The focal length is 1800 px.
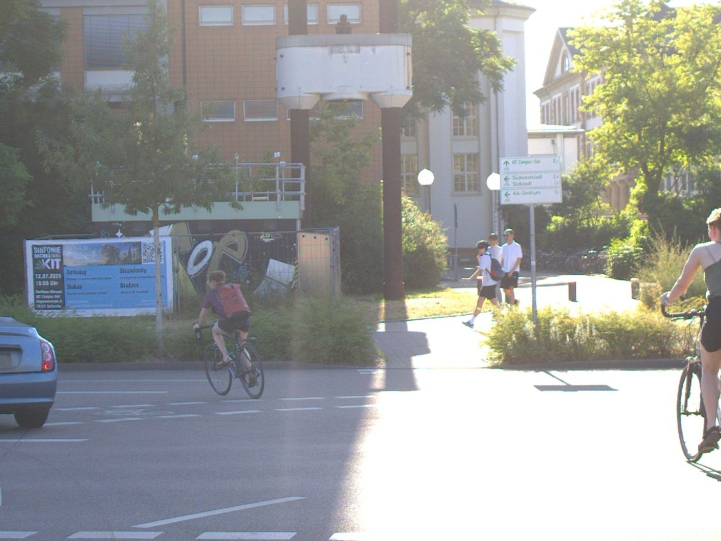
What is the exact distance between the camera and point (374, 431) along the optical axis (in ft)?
53.4

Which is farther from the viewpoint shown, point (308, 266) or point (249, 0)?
point (249, 0)

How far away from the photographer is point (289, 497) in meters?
11.2

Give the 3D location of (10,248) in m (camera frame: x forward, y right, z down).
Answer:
(47.79, -9.32, -0.59)

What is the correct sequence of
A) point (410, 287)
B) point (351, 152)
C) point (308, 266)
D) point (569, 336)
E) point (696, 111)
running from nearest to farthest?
point (569, 336) < point (308, 266) < point (410, 287) < point (351, 152) < point (696, 111)

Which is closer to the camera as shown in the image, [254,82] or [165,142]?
[165,142]

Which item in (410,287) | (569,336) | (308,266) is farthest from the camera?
(410,287)

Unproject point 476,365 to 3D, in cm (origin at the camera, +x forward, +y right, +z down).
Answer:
(2920, 188, 152)

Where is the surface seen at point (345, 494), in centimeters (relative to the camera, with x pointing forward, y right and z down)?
(1141, -10, 141)

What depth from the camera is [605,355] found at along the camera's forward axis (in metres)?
28.9

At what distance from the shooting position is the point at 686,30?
197ft

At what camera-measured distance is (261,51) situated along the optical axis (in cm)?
6839

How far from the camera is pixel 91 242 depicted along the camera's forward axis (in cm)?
4032

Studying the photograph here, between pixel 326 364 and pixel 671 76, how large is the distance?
38.5m

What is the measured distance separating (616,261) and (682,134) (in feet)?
20.4

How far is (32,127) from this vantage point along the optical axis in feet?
167

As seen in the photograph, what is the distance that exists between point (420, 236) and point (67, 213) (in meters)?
10.1

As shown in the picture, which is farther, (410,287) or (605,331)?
(410,287)

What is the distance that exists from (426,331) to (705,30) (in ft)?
121

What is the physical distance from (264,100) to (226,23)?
10.6 ft

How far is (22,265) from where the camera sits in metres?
48.1

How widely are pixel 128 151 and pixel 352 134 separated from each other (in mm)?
25137

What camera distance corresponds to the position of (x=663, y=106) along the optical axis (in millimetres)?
64489
